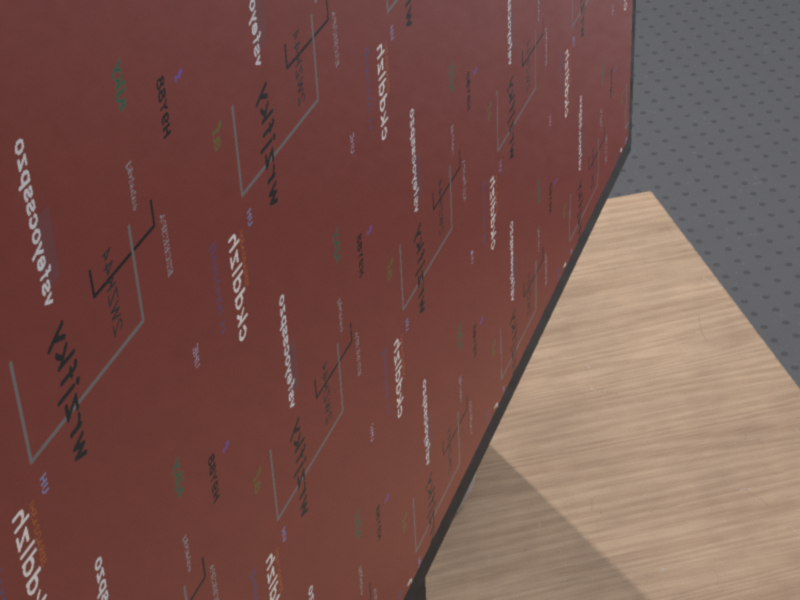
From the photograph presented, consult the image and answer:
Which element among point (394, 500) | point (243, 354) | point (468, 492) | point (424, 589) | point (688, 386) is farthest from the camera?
point (688, 386)

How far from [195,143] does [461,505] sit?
1.657 ft

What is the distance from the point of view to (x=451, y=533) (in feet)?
2.79

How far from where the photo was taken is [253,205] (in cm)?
41.4

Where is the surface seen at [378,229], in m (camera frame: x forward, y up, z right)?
(0.503, 0.020, -0.006)

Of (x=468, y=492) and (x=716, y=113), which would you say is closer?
(x=468, y=492)

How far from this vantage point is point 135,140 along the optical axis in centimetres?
35.2

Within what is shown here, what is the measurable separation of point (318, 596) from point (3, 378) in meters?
0.20

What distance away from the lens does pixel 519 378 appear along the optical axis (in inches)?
27.45

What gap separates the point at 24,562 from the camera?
0.34 m

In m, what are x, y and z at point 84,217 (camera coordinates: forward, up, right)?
(0.337, 0.015, -0.059)

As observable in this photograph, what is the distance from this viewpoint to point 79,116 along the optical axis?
32.9 cm

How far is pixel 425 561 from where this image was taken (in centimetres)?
60.8

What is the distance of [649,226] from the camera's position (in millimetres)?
1061

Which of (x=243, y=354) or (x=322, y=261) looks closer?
(x=243, y=354)

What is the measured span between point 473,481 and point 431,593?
0.08m

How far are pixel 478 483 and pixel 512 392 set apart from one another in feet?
0.64

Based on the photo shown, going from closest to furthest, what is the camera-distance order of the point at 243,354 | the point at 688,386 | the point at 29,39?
the point at 29,39 → the point at 243,354 → the point at 688,386

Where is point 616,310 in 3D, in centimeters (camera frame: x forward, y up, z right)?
(99.2, -0.6, 12.0)

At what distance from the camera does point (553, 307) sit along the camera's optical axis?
735 mm

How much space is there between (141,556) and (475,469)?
0.28 metres

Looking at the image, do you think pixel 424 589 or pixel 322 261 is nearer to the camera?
pixel 322 261

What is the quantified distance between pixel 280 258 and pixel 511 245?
0.23 metres
